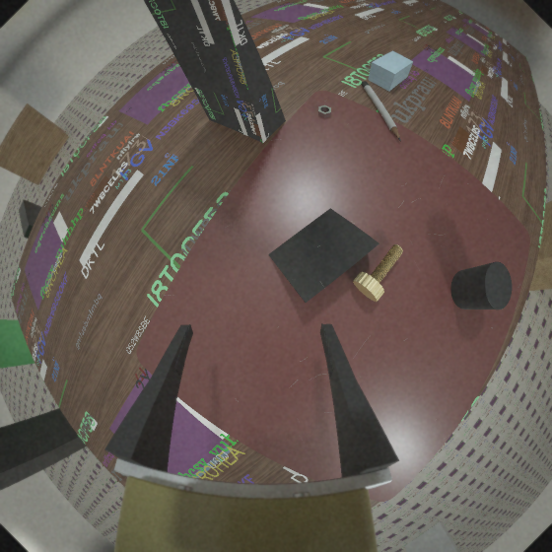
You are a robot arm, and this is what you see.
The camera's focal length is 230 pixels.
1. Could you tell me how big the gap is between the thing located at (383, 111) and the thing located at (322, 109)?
About 55 mm.
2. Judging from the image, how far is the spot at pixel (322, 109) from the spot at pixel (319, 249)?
About 159 mm.
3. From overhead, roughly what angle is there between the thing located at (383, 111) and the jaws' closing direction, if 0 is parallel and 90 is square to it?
About 79°.
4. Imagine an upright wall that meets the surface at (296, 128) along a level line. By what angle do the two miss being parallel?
About 90°.
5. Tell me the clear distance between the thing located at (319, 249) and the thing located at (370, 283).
About 8 mm.
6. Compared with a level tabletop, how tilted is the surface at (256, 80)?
About 90°.
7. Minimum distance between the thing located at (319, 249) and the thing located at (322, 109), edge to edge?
About 107 mm.
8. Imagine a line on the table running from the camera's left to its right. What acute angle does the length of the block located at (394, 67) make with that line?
About 48°.
